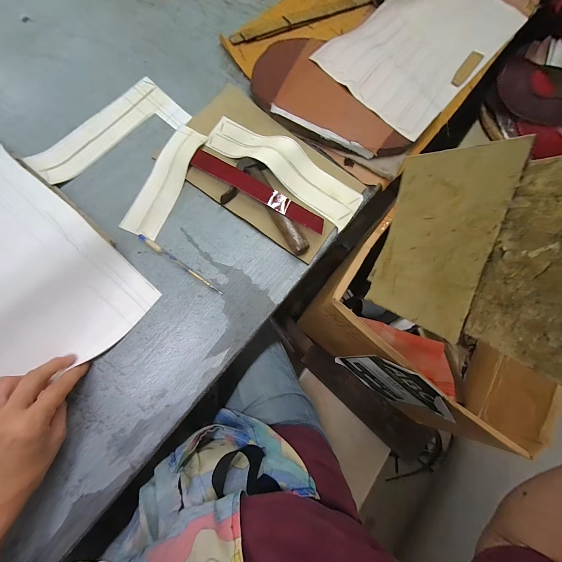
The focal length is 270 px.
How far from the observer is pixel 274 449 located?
0.37 meters

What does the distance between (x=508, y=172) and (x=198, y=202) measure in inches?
14.38

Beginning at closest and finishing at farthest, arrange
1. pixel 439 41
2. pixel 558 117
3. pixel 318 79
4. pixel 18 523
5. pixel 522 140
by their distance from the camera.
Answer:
1. pixel 522 140
2. pixel 18 523
3. pixel 318 79
4. pixel 439 41
5. pixel 558 117

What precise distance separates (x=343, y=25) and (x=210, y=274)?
0.57 metres

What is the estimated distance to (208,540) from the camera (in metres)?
0.21

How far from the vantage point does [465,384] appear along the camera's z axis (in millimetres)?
526

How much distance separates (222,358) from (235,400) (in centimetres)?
15.0

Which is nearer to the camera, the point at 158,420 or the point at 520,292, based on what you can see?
the point at 520,292

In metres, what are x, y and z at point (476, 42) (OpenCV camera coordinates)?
(0.403, -0.492, 0.586)

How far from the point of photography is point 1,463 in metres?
0.24

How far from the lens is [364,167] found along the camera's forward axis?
0.47 m

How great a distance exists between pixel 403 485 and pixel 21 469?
1157 millimetres

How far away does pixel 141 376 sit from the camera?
343 millimetres

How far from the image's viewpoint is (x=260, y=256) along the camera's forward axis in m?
0.41

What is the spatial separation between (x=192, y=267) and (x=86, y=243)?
135 mm

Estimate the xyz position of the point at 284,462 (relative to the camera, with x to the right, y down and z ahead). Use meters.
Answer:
(0.004, 0.236, 0.346)

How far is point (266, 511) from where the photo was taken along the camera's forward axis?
0.769 feet

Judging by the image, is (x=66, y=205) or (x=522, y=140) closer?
(x=522, y=140)

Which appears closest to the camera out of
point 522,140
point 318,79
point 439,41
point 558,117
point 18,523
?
point 522,140

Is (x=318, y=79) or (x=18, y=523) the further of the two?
(x=318, y=79)

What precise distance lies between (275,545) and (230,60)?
0.68 metres

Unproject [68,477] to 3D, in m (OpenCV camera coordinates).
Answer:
(-0.249, 0.230, 0.303)

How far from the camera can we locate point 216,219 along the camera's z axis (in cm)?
41.5
